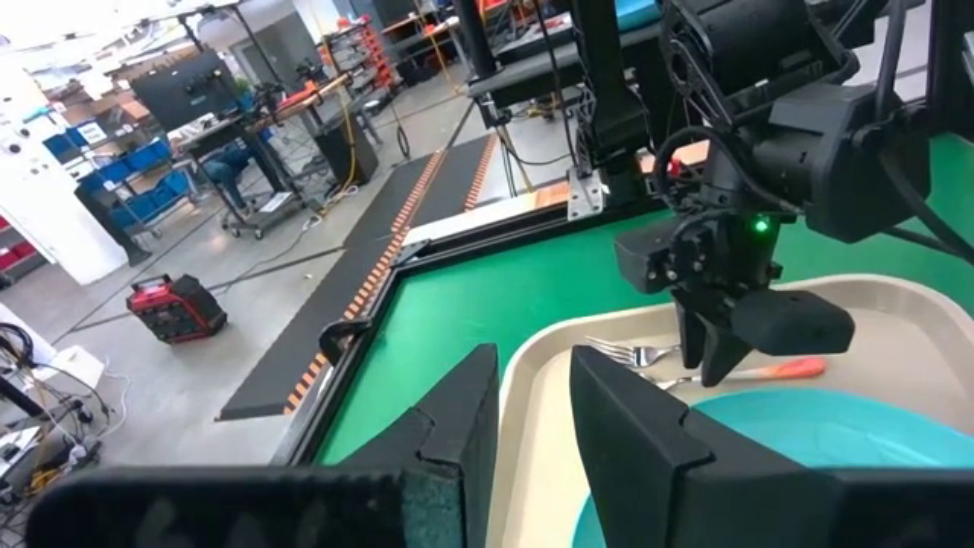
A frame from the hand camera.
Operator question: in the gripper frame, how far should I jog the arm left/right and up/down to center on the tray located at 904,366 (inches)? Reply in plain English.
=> Go 12.6 in right and 5.6 in down.
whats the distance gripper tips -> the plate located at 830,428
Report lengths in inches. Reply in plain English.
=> approx 13.4 in
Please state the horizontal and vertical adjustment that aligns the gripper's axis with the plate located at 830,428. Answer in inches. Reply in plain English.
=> You'd move 9.0 in right and 6.4 in down.
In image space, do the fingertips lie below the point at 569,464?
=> No.
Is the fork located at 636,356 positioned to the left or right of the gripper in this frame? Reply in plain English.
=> Confirmed: right.
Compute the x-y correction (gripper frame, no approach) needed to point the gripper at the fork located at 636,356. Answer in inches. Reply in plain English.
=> It's 5.4 in right and 7.5 in down in the gripper's frame.
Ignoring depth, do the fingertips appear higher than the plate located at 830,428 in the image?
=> Yes.
